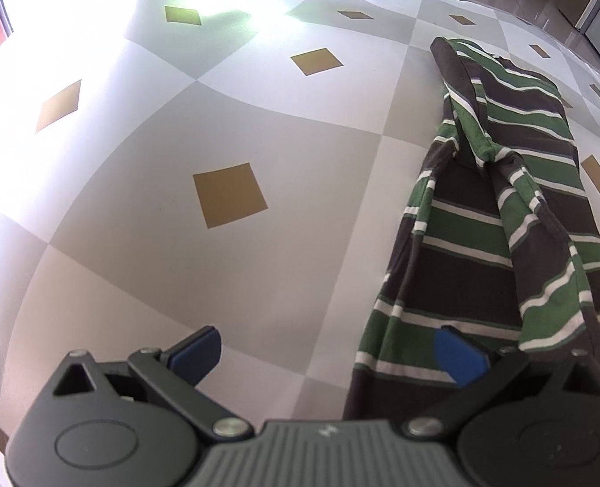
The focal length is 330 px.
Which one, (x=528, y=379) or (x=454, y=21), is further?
(x=454, y=21)

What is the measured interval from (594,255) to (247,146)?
281 millimetres

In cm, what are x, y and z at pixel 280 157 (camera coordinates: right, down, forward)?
(-1.5, -6.3, 23.7)

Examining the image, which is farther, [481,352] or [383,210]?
[383,210]

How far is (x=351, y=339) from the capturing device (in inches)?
6.97

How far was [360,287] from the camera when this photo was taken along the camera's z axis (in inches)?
7.53

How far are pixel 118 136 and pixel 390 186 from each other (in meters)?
0.197

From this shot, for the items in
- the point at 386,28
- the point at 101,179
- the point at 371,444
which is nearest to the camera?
the point at 371,444

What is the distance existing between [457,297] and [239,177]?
0.164m

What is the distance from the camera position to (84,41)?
0.748ft

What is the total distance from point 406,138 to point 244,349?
0.654 ft

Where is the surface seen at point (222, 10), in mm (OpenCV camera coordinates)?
(-106, -298, 337)

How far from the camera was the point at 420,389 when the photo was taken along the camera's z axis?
15.6 centimetres

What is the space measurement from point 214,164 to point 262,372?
0.144 metres

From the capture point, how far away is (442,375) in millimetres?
160

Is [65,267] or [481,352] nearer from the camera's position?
[481,352]

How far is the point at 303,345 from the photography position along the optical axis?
0.176m

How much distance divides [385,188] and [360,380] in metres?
0.132

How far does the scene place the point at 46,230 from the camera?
0.515ft

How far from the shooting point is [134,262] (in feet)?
0.562

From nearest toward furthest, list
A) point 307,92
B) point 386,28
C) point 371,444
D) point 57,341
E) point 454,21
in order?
point 371,444 → point 57,341 → point 307,92 → point 386,28 → point 454,21

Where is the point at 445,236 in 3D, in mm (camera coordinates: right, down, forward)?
(94, -5, 200)

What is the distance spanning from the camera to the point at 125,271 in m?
0.167
